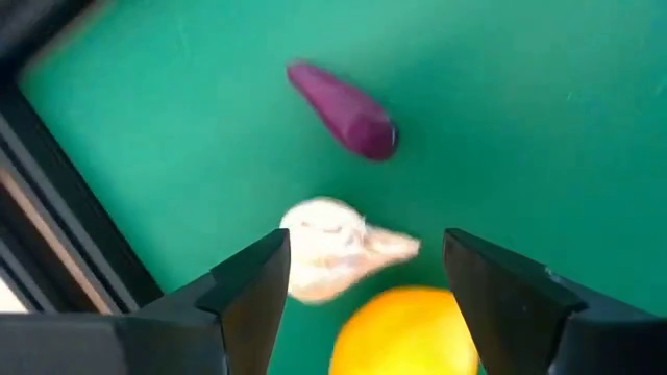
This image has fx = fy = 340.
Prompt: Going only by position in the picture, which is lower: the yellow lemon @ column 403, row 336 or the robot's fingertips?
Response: In the picture, the yellow lemon @ column 403, row 336 appears lower than the robot's fingertips.

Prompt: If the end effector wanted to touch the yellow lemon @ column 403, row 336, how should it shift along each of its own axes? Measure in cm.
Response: Travel 1.7cm to the right, 4.7cm down and 1.1cm forward.

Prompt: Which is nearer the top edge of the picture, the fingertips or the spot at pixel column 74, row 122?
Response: The spot at pixel column 74, row 122 is closer to the top edge than the fingertips.

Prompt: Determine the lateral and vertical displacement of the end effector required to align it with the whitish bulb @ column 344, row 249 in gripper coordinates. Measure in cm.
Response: The sideways and vertical offset from the gripper's axis to the whitish bulb @ column 344, row 249 is 0.7cm to the left and 2.1cm down.

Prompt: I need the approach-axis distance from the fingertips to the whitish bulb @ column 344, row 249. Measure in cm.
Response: It's 3.7cm.

